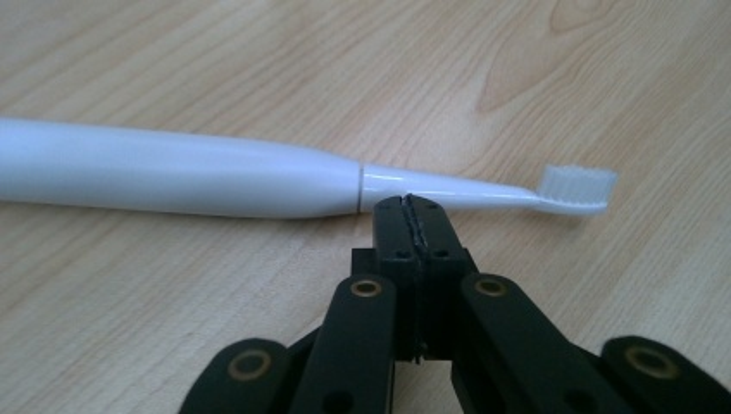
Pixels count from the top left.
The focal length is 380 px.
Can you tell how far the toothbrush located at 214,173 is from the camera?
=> The camera is 0.111 meters from the toothbrush located at 214,173.
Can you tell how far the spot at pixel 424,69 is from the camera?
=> The camera is 0.151 meters from the spot at pixel 424,69.
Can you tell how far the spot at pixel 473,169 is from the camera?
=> The camera is 0.139 meters from the spot at pixel 473,169.
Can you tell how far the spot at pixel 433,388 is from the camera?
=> The camera is 0.111 meters from the spot at pixel 433,388.
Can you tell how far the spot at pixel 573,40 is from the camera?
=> The camera is 0.162 meters from the spot at pixel 573,40.
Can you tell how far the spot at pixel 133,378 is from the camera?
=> The camera is 0.109 meters from the spot at pixel 133,378.
